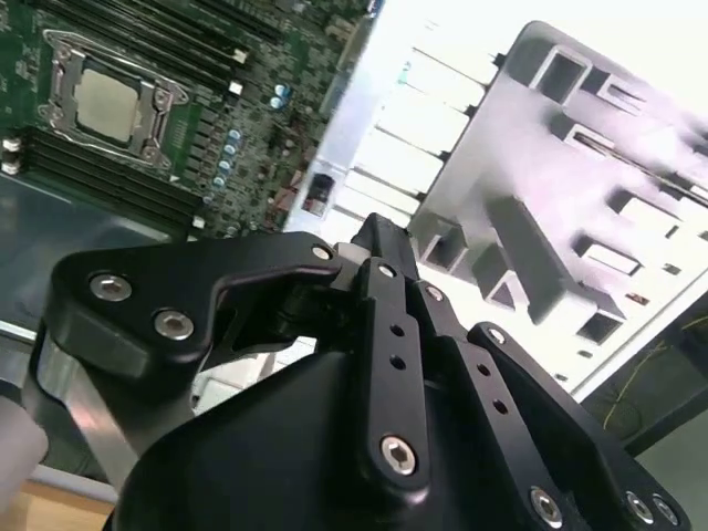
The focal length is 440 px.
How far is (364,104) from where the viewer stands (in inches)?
6.81

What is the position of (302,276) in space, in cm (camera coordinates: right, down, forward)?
(-1.2, 0.3, 10.8)

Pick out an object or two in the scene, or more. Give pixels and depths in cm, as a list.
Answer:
- tray (665,166): 34.5 cm

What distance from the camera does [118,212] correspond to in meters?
0.371

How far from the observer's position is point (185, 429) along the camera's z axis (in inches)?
2.47

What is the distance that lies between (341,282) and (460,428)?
49 mm

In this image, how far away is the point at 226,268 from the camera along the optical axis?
0.093 meters

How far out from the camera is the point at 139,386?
0.070 m

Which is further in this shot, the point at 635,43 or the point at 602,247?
the point at 602,247

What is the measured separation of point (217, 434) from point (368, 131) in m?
0.142

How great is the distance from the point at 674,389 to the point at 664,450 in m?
0.304

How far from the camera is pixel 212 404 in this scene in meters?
0.271

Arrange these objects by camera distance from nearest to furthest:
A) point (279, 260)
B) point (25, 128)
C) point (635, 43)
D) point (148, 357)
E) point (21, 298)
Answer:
1. point (148, 357)
2. point (279, 260)
3. point (635, 43)
4. point (25, 128)
5. point (21, 298)

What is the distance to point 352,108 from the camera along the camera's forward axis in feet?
0.570

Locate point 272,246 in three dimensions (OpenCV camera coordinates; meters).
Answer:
(-0.020, -0.004, 0.110)

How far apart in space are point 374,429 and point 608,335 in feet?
1.308

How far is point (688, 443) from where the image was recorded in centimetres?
167.2

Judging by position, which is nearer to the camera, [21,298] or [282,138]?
[282,138]
